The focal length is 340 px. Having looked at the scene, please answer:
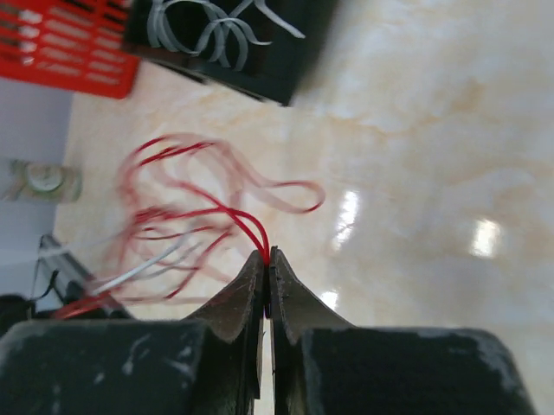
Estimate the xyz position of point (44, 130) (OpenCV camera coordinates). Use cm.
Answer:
(-44.6, -15.4, 64.4)

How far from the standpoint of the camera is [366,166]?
22.5 cm

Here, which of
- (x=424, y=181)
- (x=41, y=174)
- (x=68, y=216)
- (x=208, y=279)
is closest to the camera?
(x=424, y=181)

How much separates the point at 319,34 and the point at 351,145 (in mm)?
95

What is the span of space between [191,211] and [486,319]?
272mm

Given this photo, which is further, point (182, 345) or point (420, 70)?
point (420, 70)

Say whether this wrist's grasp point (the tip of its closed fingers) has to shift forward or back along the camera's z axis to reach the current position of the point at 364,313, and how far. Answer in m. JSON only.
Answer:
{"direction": "forward", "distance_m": 0.069}

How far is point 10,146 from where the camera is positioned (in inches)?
24.21

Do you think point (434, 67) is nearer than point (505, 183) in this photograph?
No

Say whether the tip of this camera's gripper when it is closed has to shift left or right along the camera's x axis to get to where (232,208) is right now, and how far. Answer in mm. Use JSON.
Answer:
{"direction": "left", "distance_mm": 37}

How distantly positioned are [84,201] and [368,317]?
51.1 cm

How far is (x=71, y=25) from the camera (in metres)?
0.370

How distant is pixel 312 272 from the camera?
247 mm

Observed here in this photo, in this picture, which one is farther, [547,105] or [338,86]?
[338,86]

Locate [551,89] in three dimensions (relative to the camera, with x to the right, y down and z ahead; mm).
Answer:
(133, -59, 162)

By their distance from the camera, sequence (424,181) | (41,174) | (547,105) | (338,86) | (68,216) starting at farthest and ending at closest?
1. (68,216)
2. (41,174)
3. (338,86)
4. (424,181)
5. (547,105)

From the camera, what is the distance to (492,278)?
17.3 centimetres

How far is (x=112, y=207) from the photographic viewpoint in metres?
0.482

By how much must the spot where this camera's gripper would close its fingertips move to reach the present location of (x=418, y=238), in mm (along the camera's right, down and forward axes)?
(87, -4, 50)

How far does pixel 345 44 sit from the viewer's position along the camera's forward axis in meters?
0.241

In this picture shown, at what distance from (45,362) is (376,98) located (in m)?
0.229

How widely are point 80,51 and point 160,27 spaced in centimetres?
14.5

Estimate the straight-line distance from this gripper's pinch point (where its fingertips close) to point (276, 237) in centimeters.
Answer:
12.4

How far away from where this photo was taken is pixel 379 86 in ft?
0.728

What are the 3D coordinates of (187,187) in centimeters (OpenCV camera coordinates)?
(-9.5, -2.5, 36.0)

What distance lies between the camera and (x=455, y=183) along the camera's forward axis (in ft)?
0.615

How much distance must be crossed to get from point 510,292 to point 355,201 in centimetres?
10.0
